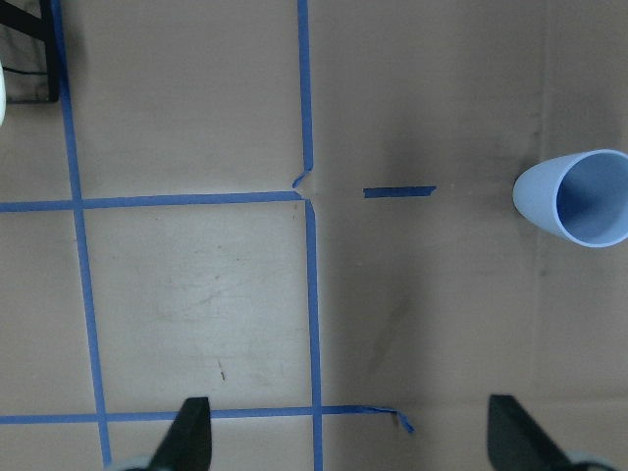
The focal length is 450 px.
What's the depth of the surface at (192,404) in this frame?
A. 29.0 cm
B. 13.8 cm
B. 13.8 cm
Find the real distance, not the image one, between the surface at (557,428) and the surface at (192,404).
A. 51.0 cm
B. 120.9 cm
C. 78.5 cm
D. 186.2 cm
A. 51.0 cm
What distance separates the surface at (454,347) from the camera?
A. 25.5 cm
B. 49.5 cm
B. 49.5 cm
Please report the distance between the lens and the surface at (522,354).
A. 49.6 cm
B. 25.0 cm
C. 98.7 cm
A. 49.6 cm
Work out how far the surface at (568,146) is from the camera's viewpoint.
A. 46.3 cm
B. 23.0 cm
A. 46.3 cm
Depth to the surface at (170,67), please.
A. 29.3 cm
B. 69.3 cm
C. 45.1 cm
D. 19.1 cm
C. 45.1 cm
